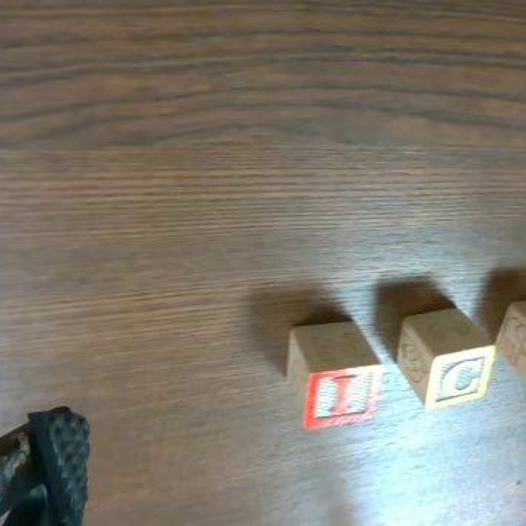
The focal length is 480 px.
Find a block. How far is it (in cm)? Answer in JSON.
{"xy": [444, 345], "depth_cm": 20.0}
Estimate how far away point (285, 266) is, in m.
0.187
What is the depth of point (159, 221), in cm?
16.5
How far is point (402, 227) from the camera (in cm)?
19.5
